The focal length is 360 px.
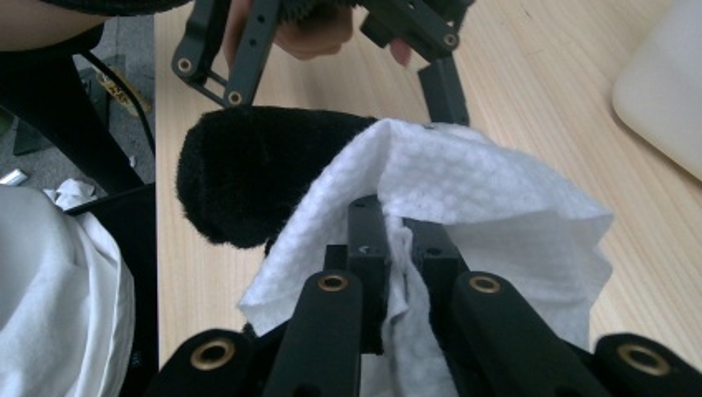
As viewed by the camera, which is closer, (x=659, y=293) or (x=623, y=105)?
(x=659, y=293)

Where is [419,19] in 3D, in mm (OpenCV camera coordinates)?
(30, -79, 157)

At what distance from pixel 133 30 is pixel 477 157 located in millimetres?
1650

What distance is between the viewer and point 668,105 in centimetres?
22.5

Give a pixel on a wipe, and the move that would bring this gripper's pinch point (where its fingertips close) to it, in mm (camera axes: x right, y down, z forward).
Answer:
(462, 181), offset (21, -11, -17)

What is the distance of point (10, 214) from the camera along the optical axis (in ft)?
1.028

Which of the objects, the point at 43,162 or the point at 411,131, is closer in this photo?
the point at 411,131

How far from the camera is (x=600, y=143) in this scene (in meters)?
0.262

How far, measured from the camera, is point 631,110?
0.248 meters

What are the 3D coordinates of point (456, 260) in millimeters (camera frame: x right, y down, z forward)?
(23, 14, 79)

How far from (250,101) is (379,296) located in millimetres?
108

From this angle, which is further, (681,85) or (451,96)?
(681,85)

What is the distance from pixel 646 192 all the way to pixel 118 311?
1.375ft

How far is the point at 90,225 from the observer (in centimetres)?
35.7

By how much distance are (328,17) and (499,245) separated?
141 millimetres

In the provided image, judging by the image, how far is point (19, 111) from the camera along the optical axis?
0.378 m

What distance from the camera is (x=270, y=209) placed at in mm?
141

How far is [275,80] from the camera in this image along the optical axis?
12.46 inches
